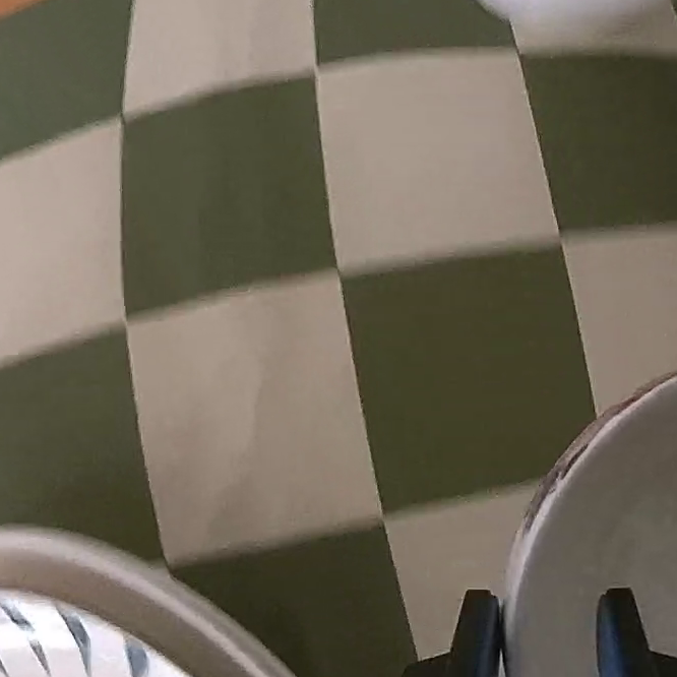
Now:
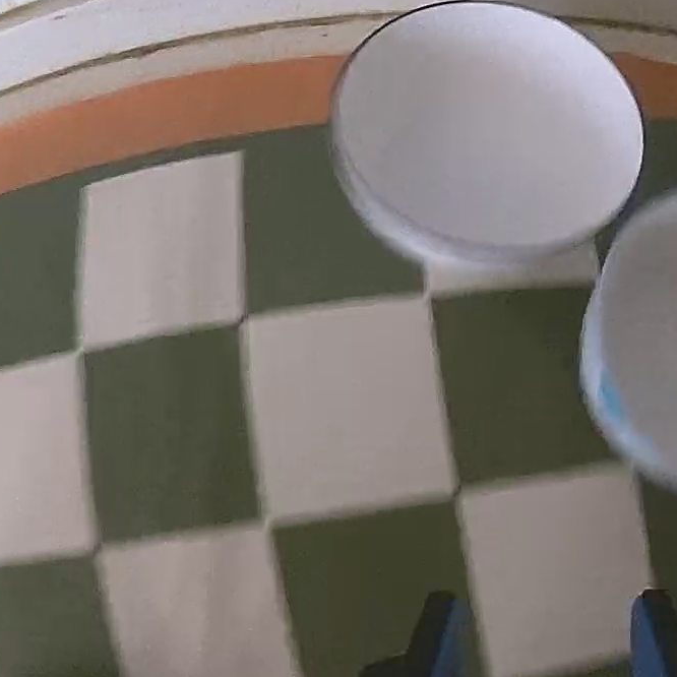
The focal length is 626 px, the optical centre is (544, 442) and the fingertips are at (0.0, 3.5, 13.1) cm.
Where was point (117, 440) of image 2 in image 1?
[161, 200]
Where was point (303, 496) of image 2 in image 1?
[384, 243]
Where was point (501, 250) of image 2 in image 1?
out of view
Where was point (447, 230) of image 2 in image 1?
out of view
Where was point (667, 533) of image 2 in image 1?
out of view
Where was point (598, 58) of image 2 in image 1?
out of view
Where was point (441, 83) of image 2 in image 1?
out of view
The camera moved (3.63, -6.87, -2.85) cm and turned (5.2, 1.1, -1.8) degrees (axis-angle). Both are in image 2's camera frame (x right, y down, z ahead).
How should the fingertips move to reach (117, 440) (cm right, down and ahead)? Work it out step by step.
Same point in image 1: (161, 200)
Lens distortion: too large to triangulate
Depth by eye ≈ 20.2 cm
Right of the camera ≈ -16.6 cm
Down from the camera ≈ -0.1 cm
Offset = (right, down, depth) - fingertips = (-16.6, -0.1, 20.2) - (0.0, 3.5, 13.1) = (-16.6, -3.6, 7.1) cm
Is that point where the fingertips would close? no
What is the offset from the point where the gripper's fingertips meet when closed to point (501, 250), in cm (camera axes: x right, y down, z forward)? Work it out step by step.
Same point in image 1: out of view, so can't triangulate
Depth by eye ≈ 18.8 cm
Right of the camera ≈ -1.3 cm
Down from the camera ≈ -6.0 cm
Offset = (right, down, depth) - fingertips = (-1.3, -6.0, 18.8) - (0.0, 3.5, 13.1) = (-1.3, -9.5, 5.7) cm
Is that point where the fingertips would close? no
